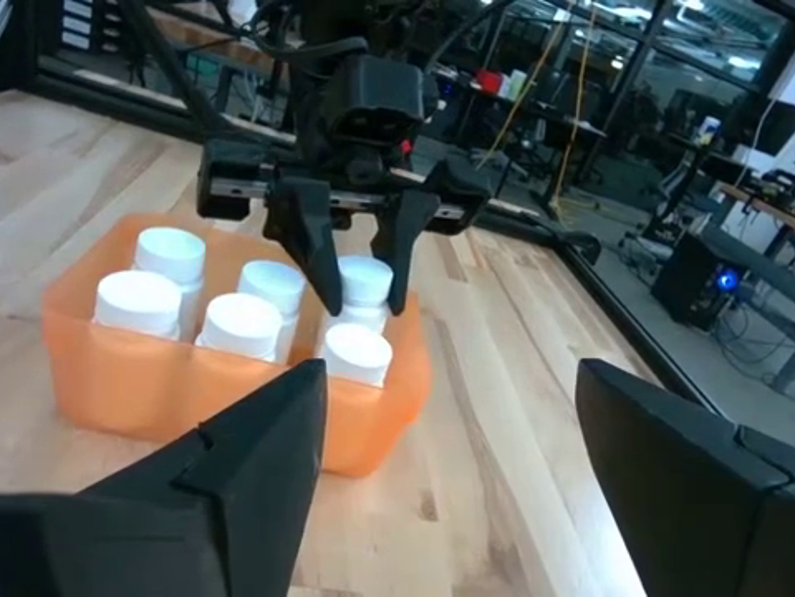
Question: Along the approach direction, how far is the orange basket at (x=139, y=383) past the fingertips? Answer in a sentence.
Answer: The orange basket at (x=139, y=383) lies ahead of the gripper tips, along the gripper axis, by 0.118 metres.

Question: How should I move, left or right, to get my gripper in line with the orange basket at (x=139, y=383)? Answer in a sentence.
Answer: In this image, the orange basket at (x=139, y=383) sits on the gripper's left.

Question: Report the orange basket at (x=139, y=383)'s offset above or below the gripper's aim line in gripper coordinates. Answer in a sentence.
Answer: In the gripper's frame, the vertical correction needed to align with the orange basket at (x=139, y=383) is 0.066 metres down.

